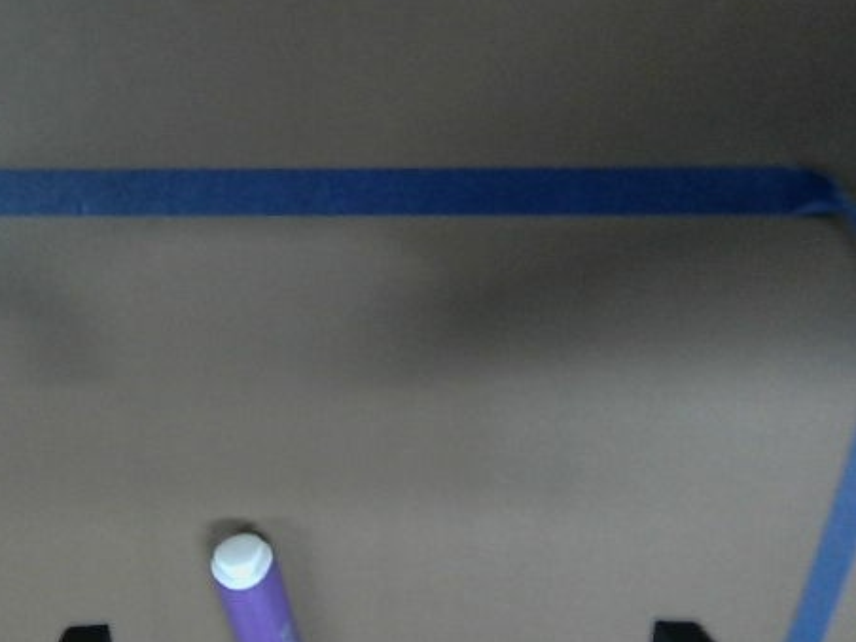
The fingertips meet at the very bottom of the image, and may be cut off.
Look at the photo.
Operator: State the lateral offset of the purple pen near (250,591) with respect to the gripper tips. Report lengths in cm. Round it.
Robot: From here, 3 cm to the left.
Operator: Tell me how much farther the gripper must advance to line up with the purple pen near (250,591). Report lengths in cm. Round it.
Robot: Estimated 5 cm.
